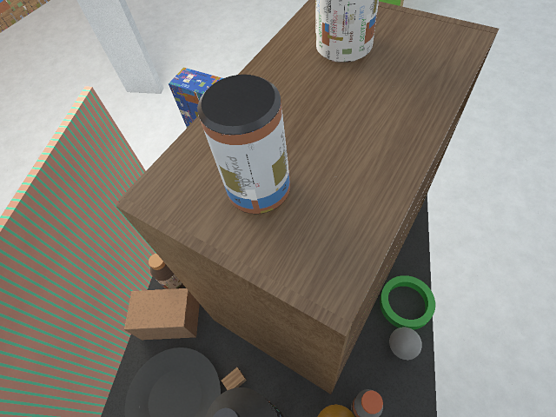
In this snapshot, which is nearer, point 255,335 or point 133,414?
point 255,335

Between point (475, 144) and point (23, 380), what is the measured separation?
2.216 metres

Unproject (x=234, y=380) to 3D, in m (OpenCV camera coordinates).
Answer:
(-0.081, 0.315, 0.683)

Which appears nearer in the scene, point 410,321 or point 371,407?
point 371,407

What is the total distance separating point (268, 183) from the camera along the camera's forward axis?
1.093 feet

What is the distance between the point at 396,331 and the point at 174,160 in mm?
505

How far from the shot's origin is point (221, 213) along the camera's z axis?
14.94 inches

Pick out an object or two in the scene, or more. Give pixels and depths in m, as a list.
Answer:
- block [234,379]: 0.684 m
- can [248,141]: 0.282 m
- bottle [163,274]: 0.737 m
- box [162,314]: 0.696 m

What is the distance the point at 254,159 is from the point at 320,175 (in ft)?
0.370

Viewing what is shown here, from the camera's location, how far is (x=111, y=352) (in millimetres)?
1121

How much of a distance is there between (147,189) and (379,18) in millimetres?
403

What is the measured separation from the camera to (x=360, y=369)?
69.0 centimetres

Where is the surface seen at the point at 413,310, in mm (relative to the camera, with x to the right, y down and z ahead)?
(271, 203, 738)

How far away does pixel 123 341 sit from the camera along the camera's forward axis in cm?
118.2

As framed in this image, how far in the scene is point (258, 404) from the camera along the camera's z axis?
45.2 cm

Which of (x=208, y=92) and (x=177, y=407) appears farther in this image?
(x=177, y=407)

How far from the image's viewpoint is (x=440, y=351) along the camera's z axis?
1.528m

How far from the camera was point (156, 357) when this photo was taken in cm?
72.2
